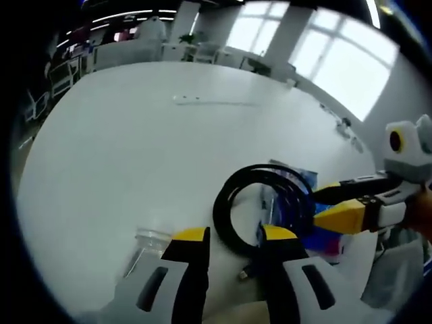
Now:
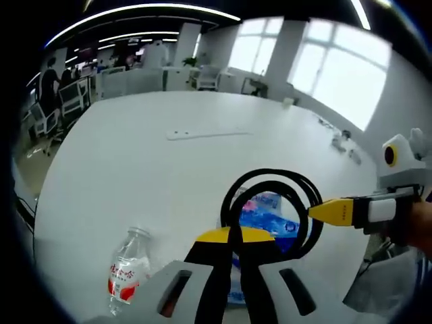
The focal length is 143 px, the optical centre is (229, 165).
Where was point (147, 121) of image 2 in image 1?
[145, 87]
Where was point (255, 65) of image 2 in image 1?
[255, 46]
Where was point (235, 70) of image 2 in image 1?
[233, 49]
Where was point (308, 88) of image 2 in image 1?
[308, 72]
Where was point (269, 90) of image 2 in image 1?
[271, 70]
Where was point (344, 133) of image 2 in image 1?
[344, 120]
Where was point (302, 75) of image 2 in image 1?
[304, 59]
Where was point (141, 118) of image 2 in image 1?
[138, 84]
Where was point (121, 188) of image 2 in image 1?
[112, 164]
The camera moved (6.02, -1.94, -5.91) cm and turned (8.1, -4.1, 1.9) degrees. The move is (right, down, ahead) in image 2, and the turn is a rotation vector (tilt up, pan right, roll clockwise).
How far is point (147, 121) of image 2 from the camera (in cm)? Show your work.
Match in image 1: (145, 87)
Lens distortion: too large to triangulate
Depth: about 43.0 cm
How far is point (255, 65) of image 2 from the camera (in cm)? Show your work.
Match in image 1: (255, 46)
Lens distortion: too large to triangulate
Depth: about 286.9 cm
